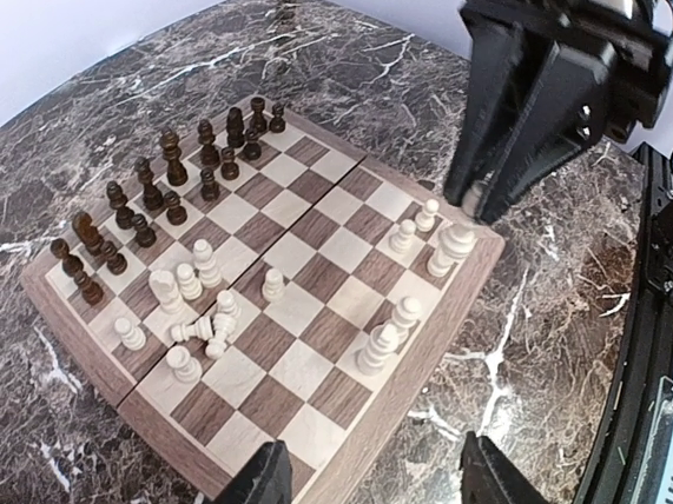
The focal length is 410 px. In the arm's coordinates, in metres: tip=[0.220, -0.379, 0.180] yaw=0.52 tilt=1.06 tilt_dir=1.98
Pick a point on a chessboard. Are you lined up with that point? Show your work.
Chessboard: pixel (312, 210)
Spot straight below the gripper: (329, 481)
Gap right in the picture ≈ -0.022 m
Gap up in the picture ≈ 0.196 m
Picture right, in the arm's axes = (cos(yaw), sin(yaw)) = (cos(0.52), sin(0.52)) = (0.868, 0.497)
Picture up, in the arm's axes = (-sin(yaw), cos(yaw)) = (-0.497, 0.868)
Move = gap right · picture right + gap up · picture up = -0.022 · (0.868, 0.497) + 0.196 · (-0.497, 0.868) = (-0.117, 0.159) m
New position = tip + move = (0.220, -0.379) + (-0.117, 0.159) = (0.103, -0.220) m
Length of the move = √((-0.117)² + 0.159²) = 0.197 m
Lined up (within 0.02 m)? 0.197 ≥ 0.02, so no
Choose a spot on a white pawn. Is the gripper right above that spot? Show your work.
White pawn: pixel (132, 336)
Spot straight below the gripper: (329, 481)
Gap right in the picture ≈ -0.128 m
Gap up in the picture ≈ 0.072 m
Picture right, in the arm's axes = (cos(yaw), sin(yaw)) = (cos(0.52), sin(0.52)) = (0.868, 0.497)
Picture up, in the arm's axes = (-sin(yaw), cos(yaw)) = (-0.497, 0.868)
Move = gap right · picture right + gap up · picture up = -0.128 · (0.868, 0.497) + 0.072 · (-0.497, 0.868) = (-0.147, -0.001) m
New position = tip + move = (0.220, -0.379) + (-0.147, -0.001) = (0.073, -0.380) m
Length of the move = √((-0.147)² + (-0.001)²) = 0.147 m
Lined up (within 0.02 m)? 0.147 ≥ 0.02, so no
